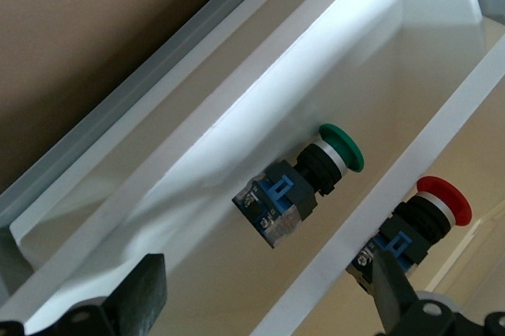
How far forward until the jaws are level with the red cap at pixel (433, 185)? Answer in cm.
~5.5 cm
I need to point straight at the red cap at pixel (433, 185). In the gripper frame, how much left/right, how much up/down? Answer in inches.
right: 3.8 in / up: 0.8 in
